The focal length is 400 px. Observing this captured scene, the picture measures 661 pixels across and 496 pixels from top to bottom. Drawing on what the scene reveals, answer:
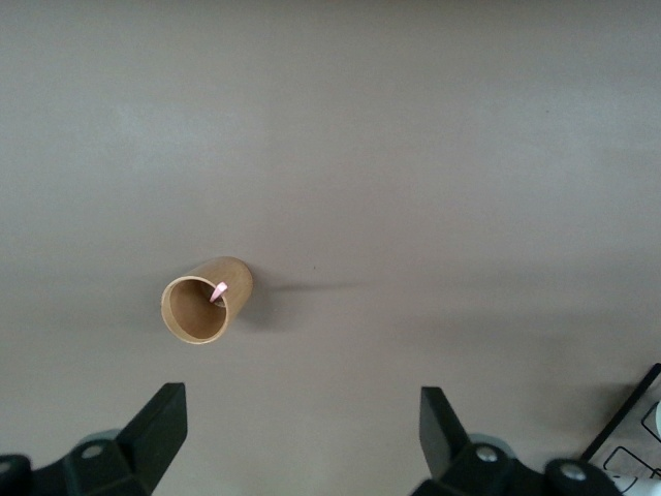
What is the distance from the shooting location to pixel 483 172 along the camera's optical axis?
548 mm

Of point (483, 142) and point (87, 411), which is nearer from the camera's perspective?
point (483, 142)

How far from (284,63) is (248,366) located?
0.44m

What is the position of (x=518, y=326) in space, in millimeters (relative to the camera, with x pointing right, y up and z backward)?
(274, -113, -586)

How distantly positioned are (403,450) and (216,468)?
0.30m

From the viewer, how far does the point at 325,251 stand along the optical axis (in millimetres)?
572

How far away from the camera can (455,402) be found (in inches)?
24.00

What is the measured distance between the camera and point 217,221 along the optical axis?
22.34 inches

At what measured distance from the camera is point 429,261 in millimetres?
571

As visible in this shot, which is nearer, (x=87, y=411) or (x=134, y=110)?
(x=134, y=110)

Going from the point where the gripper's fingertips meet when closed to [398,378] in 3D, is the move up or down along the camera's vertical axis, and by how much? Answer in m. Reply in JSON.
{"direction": "down", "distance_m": 0.136}

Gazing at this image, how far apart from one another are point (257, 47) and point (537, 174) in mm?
415

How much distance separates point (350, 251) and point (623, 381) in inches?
18.07

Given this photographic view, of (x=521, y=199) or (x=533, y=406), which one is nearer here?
(x=521, y=199)

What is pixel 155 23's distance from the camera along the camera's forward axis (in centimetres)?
52.2

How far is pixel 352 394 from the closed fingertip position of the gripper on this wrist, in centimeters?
47.7

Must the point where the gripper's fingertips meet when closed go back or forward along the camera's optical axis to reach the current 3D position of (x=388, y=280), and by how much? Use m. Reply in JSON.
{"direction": "forward", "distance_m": 0.414}

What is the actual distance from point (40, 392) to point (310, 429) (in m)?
0.43

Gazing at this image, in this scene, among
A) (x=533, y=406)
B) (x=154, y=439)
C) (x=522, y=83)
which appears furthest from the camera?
(x=533, y=406)

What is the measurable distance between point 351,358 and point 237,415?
8.01 inches

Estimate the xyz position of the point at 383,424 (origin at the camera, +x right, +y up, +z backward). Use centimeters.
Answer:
(7.9, -27.1, -61.8)

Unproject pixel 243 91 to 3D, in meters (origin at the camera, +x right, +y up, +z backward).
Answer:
(-0.121, 0.213, -0.535)

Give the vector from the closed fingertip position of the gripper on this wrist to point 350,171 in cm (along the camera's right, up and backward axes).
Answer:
(3.5, 16.8, -38.7)

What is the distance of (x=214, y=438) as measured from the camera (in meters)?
0.63

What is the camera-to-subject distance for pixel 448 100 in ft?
1.75

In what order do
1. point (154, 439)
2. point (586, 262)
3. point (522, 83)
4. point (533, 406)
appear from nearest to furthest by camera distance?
point (154, 439)
point (522, 83)
point (586, 262)
point (533, 406)

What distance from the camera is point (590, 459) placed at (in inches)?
24.09
